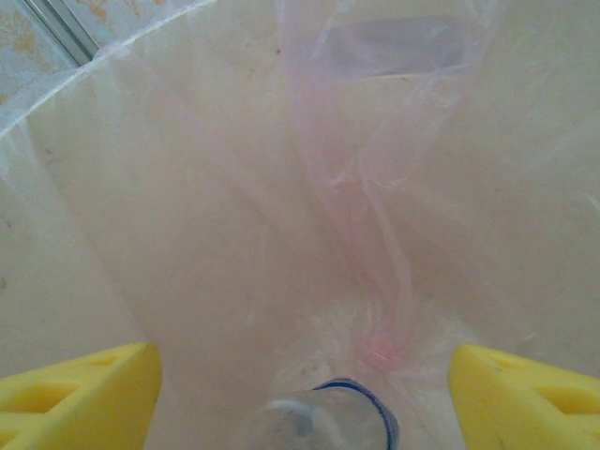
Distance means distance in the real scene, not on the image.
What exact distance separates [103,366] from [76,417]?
0.61 inches

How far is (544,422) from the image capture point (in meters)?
0.059

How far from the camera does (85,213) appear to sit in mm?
170

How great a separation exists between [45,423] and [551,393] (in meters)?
0.089

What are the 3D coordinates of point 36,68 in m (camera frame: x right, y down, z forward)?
(-0.350, -0.200, 0.474)

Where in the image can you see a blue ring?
(322, 420)

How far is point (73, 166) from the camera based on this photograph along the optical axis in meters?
0.151

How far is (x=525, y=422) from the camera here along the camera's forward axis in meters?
0.063

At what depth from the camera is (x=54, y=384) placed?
0.070 meters

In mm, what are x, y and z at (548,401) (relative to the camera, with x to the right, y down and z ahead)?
(46, 34, 68)

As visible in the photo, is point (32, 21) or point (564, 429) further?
point (32, 21)

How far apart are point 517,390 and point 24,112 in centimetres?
16.6

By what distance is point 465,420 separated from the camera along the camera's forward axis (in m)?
0.085

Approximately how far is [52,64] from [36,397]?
56.3 centimetres

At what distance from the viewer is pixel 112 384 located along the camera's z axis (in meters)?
0.072

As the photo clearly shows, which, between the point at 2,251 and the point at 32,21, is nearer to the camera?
the point at 2,251

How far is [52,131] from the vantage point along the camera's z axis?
137mm
